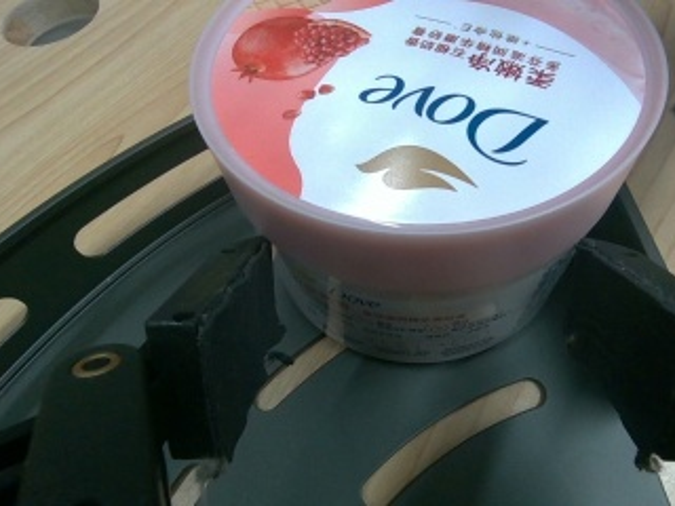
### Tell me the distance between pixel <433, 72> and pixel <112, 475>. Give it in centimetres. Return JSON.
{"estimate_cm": 8.3}

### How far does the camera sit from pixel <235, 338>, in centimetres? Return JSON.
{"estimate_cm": 7.9}

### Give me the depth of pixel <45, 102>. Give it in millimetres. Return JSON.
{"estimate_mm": 220}

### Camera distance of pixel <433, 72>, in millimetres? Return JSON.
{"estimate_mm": 90}

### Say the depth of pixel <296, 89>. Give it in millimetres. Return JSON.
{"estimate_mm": 93}

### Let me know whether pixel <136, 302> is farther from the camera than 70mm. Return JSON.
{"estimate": true}

